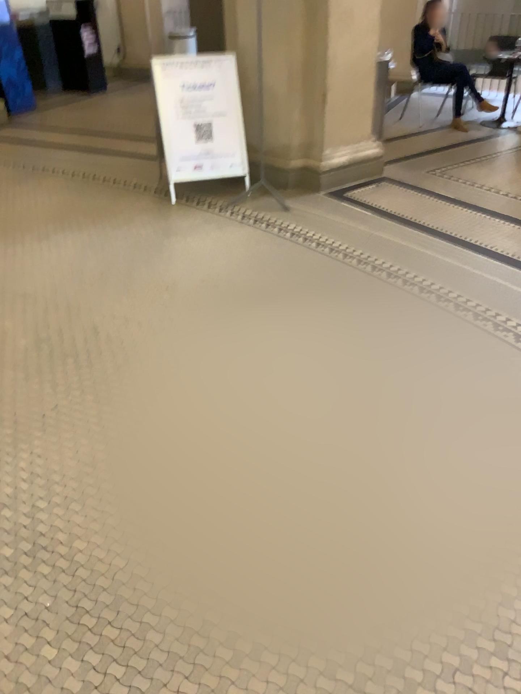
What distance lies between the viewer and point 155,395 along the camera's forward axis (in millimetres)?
2512

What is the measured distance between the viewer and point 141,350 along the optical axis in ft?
9.22

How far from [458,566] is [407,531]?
0.19 meters

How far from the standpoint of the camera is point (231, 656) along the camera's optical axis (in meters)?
1.55

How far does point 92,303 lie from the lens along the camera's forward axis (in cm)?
320

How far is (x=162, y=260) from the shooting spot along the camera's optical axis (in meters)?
3.67

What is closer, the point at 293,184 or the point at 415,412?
the point at 415,412

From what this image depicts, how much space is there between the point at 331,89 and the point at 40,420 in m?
3.62

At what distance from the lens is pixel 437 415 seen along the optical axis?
2371 mm

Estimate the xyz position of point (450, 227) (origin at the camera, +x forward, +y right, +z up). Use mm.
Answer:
(4016, 1312, 816)

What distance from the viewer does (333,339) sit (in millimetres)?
2861

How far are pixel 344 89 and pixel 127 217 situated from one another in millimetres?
2177

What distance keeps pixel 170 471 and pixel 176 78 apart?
11.2ft

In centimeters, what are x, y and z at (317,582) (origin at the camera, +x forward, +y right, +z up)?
(173, 17, -71)

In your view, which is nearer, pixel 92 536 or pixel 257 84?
pixel 92 536

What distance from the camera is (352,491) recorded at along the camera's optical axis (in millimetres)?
2041

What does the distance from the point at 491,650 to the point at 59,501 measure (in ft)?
4.69

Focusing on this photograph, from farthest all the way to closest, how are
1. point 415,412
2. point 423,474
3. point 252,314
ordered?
point 252,314 > point 415,412 > point 423,474

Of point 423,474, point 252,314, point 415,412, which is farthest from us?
point 252,314

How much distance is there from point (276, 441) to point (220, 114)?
10.5ft

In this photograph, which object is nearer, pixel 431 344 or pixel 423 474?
pixel 423 474

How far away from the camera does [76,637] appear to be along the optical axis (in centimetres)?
161

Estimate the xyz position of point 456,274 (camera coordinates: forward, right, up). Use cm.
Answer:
(342, 115, 42)
